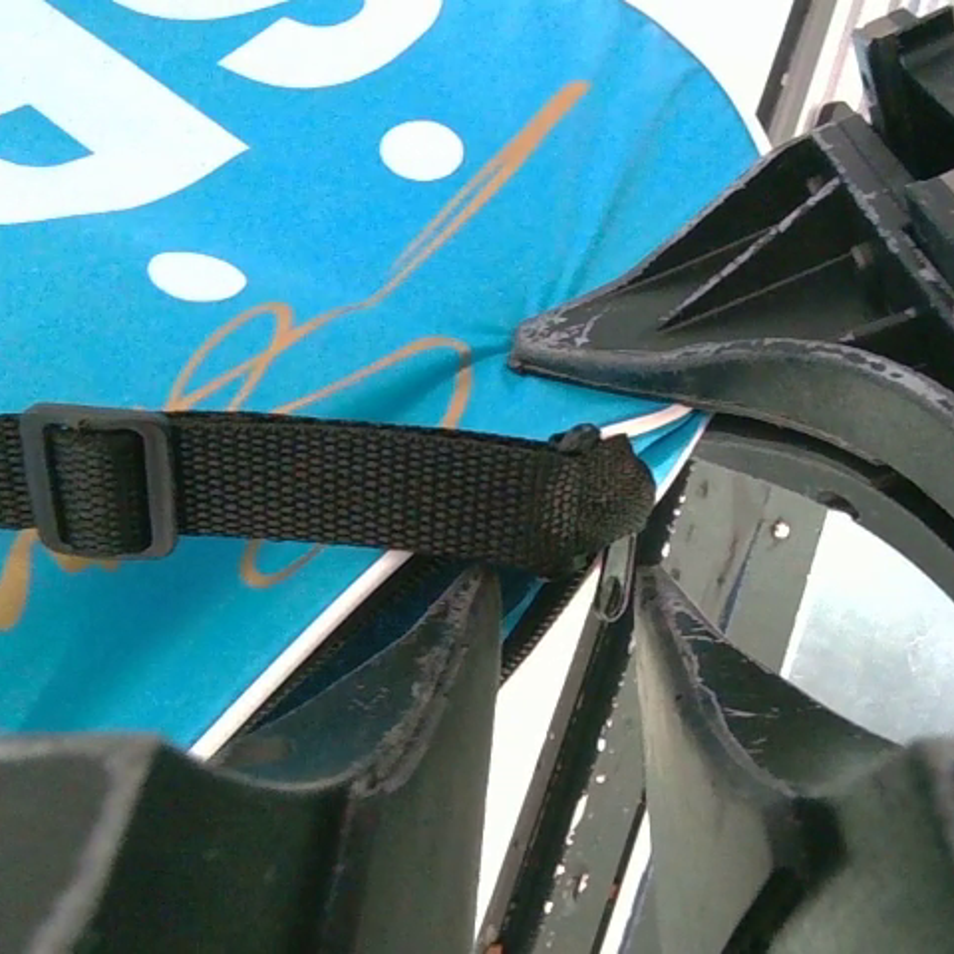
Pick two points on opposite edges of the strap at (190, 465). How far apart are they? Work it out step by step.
Physical span ≈ 1.8 cm
Edge pixels: (188, 533), (192, 412)
Span in pixels = √((192 − 188)² + (533 − 412)²) = 121 px
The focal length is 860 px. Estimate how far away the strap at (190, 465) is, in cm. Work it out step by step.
Distance from the camera = focal length × physical span / span in pixels = 860 × 1.8 / 121 = 12.8 cm
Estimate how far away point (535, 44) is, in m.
0.237
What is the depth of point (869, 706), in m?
0.560
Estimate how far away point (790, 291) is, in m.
0.166
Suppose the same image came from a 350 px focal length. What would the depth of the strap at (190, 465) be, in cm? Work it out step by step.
Distance from the camera = focal length × physical span / span in pixels = 350 × 1.8 / 121 = 5.2 cm
